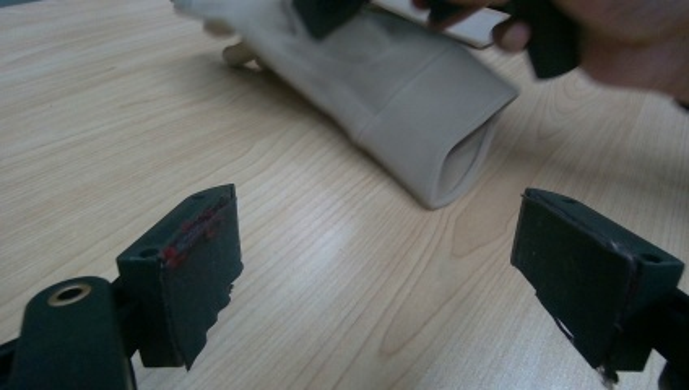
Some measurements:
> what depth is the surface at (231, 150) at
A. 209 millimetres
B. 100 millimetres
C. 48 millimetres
A
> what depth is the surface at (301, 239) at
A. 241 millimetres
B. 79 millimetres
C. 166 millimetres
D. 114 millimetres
C
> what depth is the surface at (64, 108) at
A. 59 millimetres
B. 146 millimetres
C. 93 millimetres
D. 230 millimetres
D
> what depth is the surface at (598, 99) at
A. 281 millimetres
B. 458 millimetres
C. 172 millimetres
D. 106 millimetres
A
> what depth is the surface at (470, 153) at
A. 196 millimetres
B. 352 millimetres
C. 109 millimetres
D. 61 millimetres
A
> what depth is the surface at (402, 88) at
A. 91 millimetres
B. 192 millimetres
B
